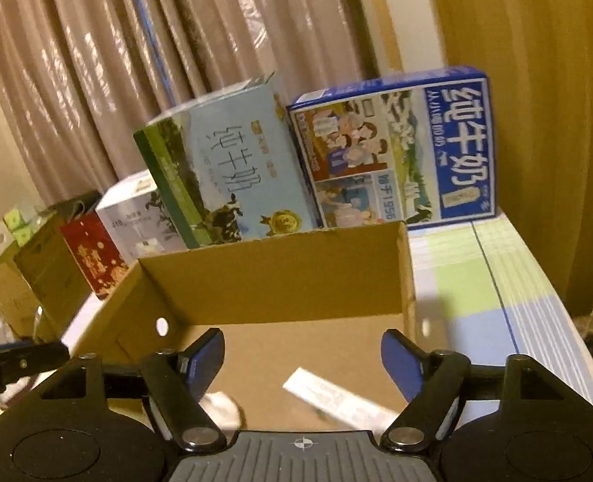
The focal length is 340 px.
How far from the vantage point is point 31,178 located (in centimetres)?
153.4

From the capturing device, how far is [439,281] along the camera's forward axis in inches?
16.47

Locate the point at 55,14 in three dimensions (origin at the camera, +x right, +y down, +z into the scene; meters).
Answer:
(-1.112, -1.050, 1.067)

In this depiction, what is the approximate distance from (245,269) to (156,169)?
8.11 inches

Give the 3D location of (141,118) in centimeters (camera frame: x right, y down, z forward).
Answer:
(-67.7, -53.7, 136.2)

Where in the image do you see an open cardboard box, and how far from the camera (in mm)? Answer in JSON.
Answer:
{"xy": [276, 283], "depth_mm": 399}

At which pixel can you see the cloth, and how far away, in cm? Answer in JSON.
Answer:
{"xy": [224, 410], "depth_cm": 32.9}

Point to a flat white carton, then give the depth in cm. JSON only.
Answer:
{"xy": [341, 400], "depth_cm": 26.3}

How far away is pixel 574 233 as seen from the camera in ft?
1.950

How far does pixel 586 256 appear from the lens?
622mm

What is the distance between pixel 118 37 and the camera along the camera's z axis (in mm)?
1136

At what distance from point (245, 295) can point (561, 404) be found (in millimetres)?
387

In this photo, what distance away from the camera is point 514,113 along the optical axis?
1.590 ft

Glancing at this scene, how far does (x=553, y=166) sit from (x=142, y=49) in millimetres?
1425

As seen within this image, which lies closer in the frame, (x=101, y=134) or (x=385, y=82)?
(x=385, y=82)

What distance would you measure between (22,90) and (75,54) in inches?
18.45

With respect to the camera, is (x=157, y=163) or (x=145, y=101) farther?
(x=145, y=101)

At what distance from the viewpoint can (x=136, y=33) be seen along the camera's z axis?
1.123m

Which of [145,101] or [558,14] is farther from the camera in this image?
[145,101]

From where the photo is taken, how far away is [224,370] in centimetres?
40.0
